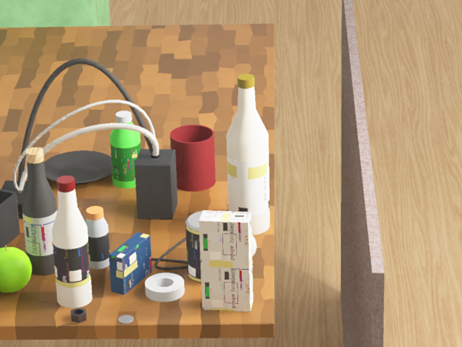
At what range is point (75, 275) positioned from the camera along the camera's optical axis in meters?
2.843

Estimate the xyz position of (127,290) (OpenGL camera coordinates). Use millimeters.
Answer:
(-180, -203, -2909)

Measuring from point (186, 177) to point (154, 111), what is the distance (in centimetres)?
39.5

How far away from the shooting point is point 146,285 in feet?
9.491

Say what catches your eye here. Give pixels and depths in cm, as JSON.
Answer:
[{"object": "bottle", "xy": [71, 249], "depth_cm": 281.9}]

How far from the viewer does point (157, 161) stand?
311.4cm

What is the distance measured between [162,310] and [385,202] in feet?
6.949

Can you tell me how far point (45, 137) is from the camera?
3500 mm

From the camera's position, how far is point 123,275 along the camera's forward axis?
288.6cm

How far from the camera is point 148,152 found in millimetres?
3149

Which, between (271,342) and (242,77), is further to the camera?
(271,342)

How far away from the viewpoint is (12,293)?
2.918m

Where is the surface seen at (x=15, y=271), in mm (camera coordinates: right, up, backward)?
(-372, -169, -2881)

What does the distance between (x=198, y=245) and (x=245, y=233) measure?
14.8cm

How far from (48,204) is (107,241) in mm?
131

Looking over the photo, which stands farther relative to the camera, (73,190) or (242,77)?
(242,77)

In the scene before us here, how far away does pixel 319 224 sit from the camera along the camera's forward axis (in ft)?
15.663
